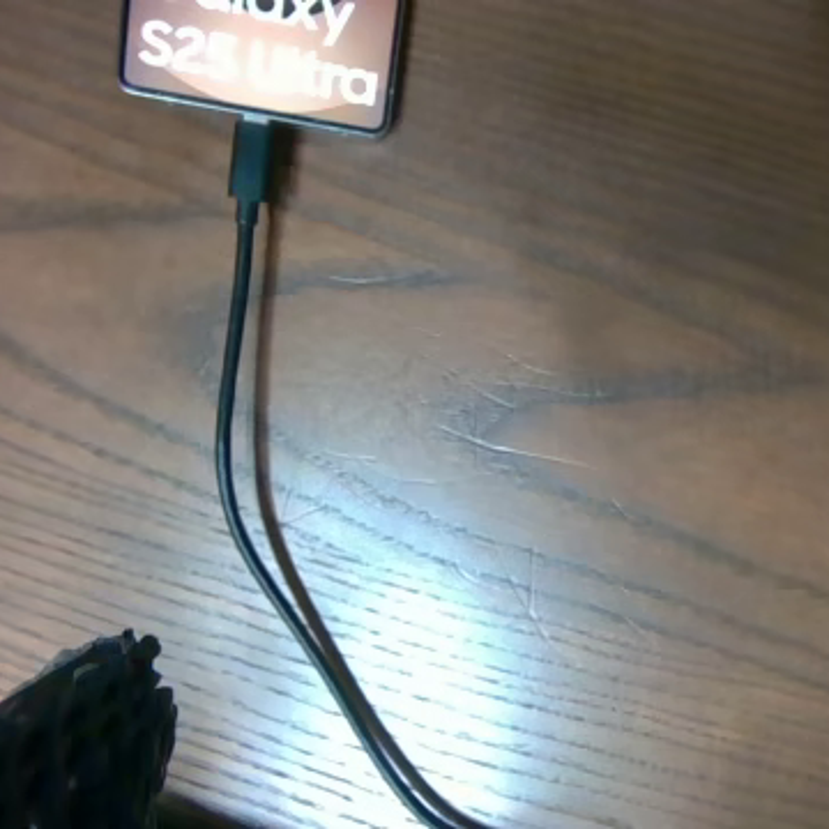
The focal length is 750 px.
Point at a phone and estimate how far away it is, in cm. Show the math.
Position in the image: (291, 61)
Edge pixels: (120, 67), (397, 67)
Size in the image = 397 - 120 = 277 px
Physical size ~ 8.7 cm
Distance = focal length * physical size / size in the image = 750 * 8.7 / 277 = 23.6 cm
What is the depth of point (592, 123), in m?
0.227
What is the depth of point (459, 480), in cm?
23.7
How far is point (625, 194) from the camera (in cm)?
22.7
